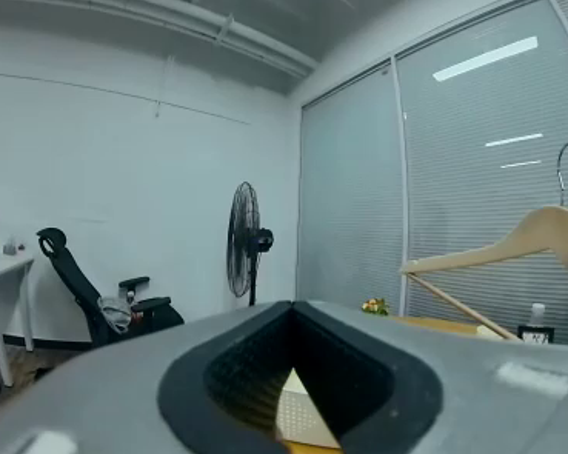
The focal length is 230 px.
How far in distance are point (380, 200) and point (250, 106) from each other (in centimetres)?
154.7

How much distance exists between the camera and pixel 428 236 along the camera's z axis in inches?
46.28

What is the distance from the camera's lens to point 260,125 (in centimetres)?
214.3

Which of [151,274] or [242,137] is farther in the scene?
[242,137]

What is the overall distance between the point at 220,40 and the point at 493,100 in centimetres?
194.9

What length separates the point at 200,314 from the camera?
6.305ft

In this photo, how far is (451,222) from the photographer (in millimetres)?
1064

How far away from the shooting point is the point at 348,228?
1.646 meters

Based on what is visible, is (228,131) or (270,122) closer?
(228,131)

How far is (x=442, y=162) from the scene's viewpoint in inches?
42.51

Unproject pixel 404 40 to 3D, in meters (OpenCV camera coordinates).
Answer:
(0.817, -1.217, 1.134)

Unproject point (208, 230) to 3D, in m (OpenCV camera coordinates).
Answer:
(-0.638, 0.036, 1.928)

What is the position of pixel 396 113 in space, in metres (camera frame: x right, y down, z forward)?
(0.729, -0.713, 1.279)

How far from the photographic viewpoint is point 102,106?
1.388 metres

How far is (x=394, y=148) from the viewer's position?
1.313 m

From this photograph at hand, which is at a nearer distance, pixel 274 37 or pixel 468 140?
pixel 468 140

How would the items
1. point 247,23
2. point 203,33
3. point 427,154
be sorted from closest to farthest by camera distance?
point 427,154 < point 203,33 < point 247,23

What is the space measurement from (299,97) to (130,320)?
2.353m

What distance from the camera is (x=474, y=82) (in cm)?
85.9

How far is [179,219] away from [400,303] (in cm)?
169.7

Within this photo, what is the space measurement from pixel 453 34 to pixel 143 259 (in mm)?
2614

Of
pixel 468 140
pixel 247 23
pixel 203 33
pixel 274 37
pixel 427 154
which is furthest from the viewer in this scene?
pixel 274 37

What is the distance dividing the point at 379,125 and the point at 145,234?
190.0 centimetres
